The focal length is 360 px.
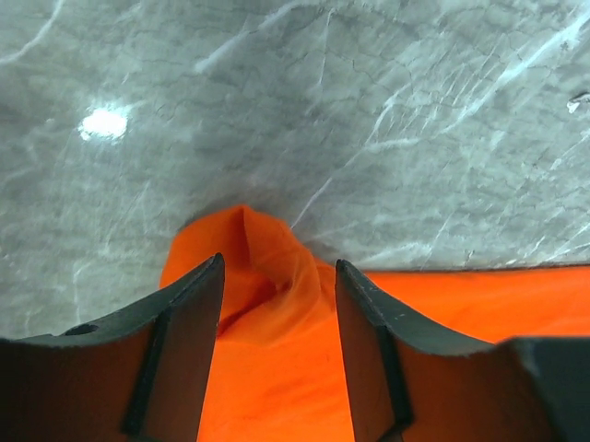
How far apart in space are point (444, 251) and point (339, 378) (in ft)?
0.383

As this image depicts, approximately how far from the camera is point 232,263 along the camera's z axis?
17.3 cm

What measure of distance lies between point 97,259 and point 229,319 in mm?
69

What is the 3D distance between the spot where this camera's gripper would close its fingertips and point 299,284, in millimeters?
27

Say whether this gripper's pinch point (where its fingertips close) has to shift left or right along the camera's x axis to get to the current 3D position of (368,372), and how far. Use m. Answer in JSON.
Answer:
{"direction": "right", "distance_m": 0.022}

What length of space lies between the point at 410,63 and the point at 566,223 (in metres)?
0.178

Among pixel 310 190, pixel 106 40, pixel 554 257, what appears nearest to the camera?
pixel 106 40

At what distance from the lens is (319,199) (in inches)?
7.20

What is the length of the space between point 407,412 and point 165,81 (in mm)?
133

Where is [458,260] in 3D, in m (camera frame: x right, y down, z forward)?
(0.109, 0.024, 0.237)

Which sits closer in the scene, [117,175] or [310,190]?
[117,175]

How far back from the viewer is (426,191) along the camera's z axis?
0.198m

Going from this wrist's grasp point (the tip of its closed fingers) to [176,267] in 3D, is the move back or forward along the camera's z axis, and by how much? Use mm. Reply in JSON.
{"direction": "forward", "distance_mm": 20}

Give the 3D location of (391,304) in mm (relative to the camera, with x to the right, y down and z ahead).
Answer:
(26, 22, 96)

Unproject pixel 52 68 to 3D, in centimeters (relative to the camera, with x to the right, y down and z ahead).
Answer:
(-8.4, -5.4, 12.4)

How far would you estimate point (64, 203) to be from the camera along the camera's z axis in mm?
151

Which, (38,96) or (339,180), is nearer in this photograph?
(38,96)

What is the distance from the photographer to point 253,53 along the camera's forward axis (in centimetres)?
13.8

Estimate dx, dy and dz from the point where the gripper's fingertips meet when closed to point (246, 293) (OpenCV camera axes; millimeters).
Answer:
(-17, 17, 29)

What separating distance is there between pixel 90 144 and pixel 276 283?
9.8 centimetres

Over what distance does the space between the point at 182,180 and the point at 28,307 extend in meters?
0.100

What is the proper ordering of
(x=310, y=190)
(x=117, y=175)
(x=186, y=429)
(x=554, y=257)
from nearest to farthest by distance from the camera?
(x=186, y=429) < (x=117, y=175) < (x=310, y=190) < (x=554, y=257)

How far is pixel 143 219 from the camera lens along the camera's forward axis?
16.4cm

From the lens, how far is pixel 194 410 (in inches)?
4.15

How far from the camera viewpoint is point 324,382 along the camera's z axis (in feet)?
0.844

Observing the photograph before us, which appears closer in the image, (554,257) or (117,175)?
(117,175)

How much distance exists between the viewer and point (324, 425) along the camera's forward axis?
290 mm
